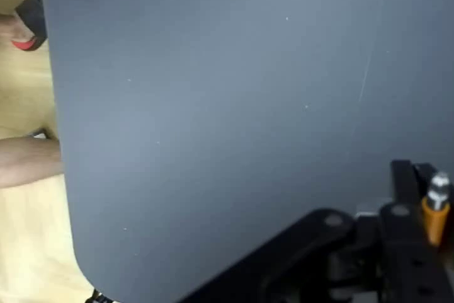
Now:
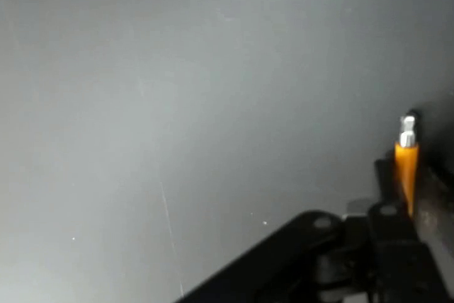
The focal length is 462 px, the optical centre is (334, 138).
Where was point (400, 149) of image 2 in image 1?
moved
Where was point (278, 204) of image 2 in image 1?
out of view
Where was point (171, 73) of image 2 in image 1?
out of view
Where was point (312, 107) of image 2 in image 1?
out of view
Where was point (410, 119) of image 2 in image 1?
moved
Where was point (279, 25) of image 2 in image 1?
out of view
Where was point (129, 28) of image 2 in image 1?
out of view
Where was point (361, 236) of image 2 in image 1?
on the gripper
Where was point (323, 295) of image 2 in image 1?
on the gripper
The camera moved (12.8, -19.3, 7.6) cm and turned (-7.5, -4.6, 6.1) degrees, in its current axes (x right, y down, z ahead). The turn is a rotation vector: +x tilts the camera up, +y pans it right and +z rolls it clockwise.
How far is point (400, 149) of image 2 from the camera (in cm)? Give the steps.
Same point in image 1: it moved, so can't triangulate
Depth ≈ 16.4 cm
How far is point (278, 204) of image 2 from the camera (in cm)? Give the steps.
Same point in image 1: out of view, so can't triangulate
Depth ≈ 20.1 cm
